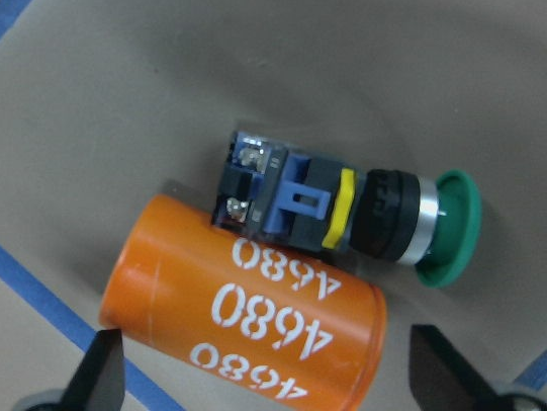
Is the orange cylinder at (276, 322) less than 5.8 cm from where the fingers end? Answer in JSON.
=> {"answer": true}
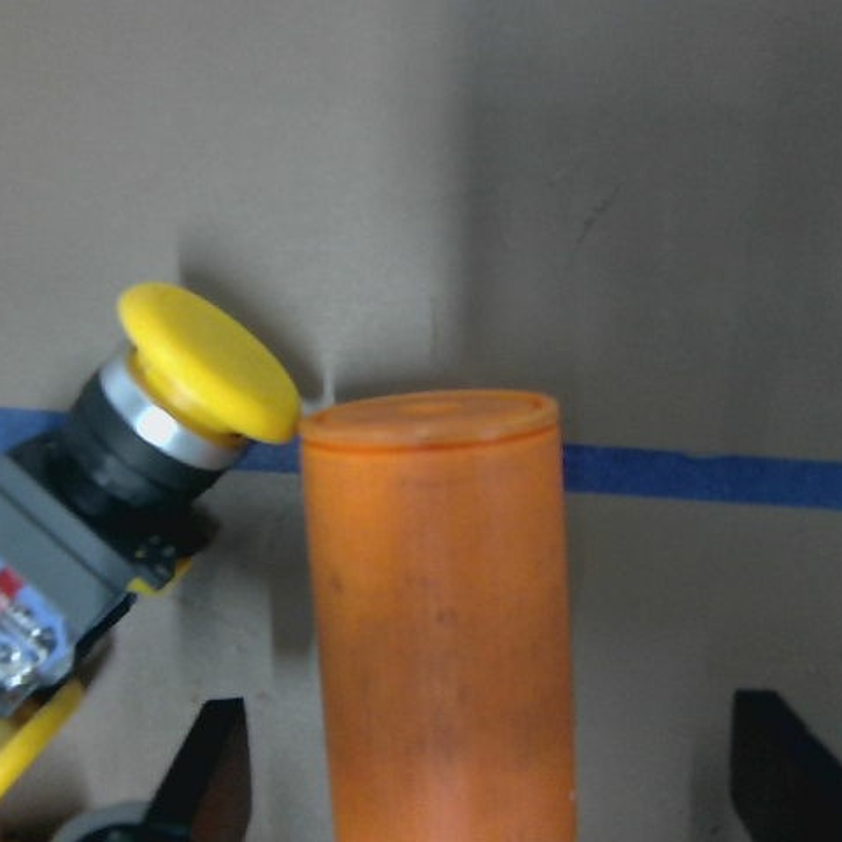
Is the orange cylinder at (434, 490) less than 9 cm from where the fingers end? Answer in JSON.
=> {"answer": true}
